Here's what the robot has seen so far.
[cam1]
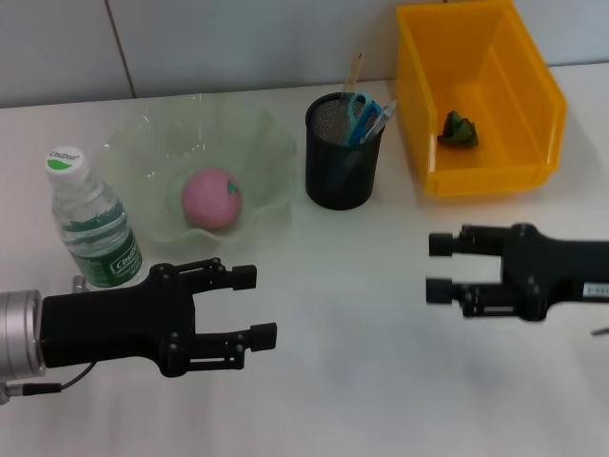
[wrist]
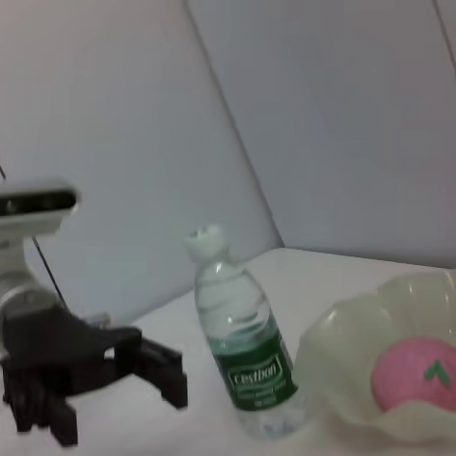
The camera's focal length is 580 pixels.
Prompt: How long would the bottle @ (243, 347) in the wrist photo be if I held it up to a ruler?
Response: 17.7 cm

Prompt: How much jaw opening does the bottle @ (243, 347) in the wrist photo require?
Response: 5.7 cm

